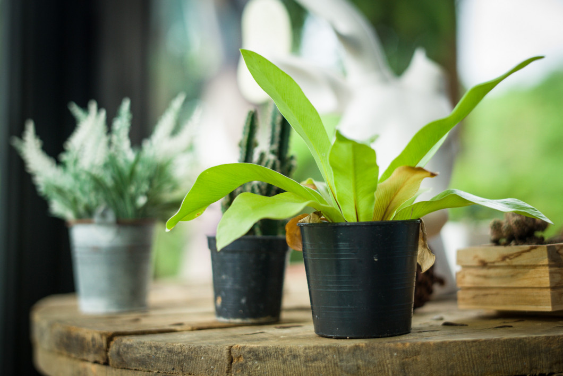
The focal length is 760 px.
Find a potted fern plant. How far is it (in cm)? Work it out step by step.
Pixel: (347, 210)
Edges: (212, 168), (546, 219)
Apparent span = √((546 - 212)² + (219 - 168)²) = 338 px
Physical span ≈ 28.6 cm
Depth = focal length × physical span / apparent span = 760 × 28.6 / 338 = 64.3 cm
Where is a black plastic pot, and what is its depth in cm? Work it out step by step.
Pixel: (360, 276)
Edges: (360, 338), (362, 223)
Apparent span = √((362 - 360)² + (338 - 223)²) = 115 px
Physical span ≈ 9.7 cm
Depth = focal length × physical span / apparent span = 760 × 9.7 / 115 = 64.1 cm
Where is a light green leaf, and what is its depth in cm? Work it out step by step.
Pixel: (230, 181)
Edges: (188, 191), (316, 191)
Apparent span = 316 - 188 = 128 px
Physical span ≈ 10.9 cm
Depth = focal length × physical span / apparent span = 760 × 10.9 / 128 = 64.7 cm
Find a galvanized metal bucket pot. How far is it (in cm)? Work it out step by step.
Pixel: (111, 265)
Edges: (111, 223), (111, 312)
Apparent span = 312 - 223 = 89 px
Physical span ≈ 10.7 cm
Depth = focal length × physical span / apparent span = 760 × 10.7 / 89 = 91.4 cm
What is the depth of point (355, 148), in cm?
59.5
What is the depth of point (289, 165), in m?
0.82
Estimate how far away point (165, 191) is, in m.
0.95
